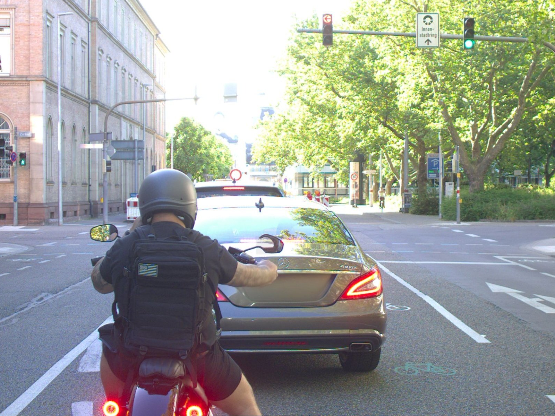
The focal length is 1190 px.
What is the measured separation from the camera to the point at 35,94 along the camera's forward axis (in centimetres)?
4829

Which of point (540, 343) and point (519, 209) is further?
point (519, 209)

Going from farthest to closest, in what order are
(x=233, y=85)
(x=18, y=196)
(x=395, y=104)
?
(x=395, y=104) > (x=233, y=85) > (x=18, y=196)

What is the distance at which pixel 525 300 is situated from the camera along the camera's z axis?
16673 millimetres

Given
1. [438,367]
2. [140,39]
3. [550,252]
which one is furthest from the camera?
[140,39]

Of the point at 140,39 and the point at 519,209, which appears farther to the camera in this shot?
the point at 140,39

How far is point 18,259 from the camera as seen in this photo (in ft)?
87.9

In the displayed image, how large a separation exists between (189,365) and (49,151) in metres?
44.5

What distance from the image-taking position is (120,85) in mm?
66544

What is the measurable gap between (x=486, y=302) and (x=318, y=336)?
26.1ft

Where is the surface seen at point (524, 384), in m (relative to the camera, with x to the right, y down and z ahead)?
(1.92, 1.37, 9.27)

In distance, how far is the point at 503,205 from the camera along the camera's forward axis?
5426 cm

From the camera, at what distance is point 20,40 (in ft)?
159

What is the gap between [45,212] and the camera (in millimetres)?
48243

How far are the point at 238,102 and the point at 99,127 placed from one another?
11.3 m

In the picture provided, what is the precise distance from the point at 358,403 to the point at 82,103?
159 feet

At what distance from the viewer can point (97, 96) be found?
197ft

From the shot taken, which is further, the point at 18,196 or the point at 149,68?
the point at 149,68

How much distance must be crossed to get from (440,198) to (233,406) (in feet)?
219

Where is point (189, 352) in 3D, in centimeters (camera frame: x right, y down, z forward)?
(-36, 59, 490)

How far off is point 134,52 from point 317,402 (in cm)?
6524

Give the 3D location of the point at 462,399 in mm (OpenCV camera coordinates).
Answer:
(1336, 1378, 8593)

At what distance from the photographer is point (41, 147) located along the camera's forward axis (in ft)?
158
